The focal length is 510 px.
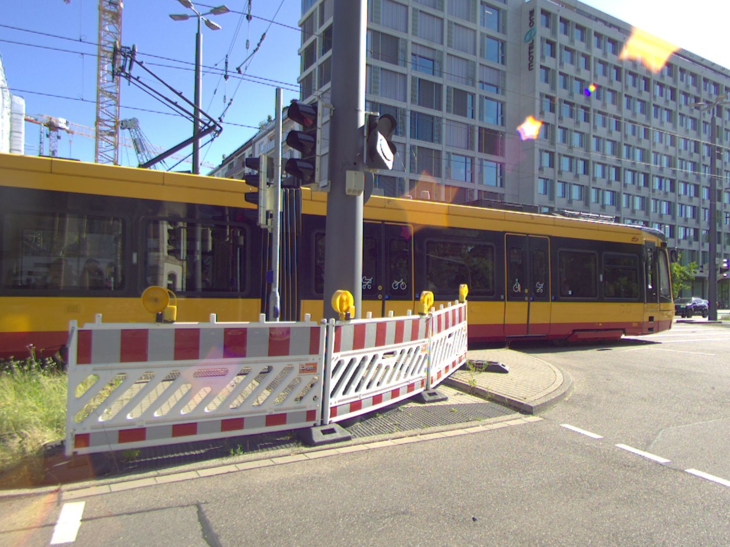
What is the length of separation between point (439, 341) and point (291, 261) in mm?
3720

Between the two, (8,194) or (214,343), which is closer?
(214,343)

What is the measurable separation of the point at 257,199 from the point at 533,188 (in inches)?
1941

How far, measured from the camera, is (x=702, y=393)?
23.8ft

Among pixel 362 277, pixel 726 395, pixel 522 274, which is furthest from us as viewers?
pixel 522 274

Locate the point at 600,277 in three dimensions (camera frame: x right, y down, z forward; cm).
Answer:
(678, 10, 1499)

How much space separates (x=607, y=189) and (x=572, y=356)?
5669cm

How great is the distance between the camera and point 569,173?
5632cm

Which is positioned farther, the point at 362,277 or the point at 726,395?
the point at 362,277

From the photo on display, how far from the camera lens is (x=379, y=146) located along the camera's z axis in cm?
521

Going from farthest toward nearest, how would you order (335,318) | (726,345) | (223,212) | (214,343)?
(726,345), (223,212), (335,318), (214,343)

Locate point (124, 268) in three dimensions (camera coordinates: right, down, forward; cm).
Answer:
(-426, -8, 885)

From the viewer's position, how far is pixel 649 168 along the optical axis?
211ft

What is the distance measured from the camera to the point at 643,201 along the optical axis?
63.6 meters

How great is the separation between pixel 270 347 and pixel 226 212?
527 cm

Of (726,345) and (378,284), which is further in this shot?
(726,345)

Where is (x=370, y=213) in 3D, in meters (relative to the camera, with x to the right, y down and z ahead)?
(0.11, -1.19, 10.57)

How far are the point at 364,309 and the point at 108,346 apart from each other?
686 cm

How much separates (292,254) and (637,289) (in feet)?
34.0

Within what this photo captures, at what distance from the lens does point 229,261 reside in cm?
920

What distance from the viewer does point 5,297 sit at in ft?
24.2

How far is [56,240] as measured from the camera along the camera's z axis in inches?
310

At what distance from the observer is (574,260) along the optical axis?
13446 mm
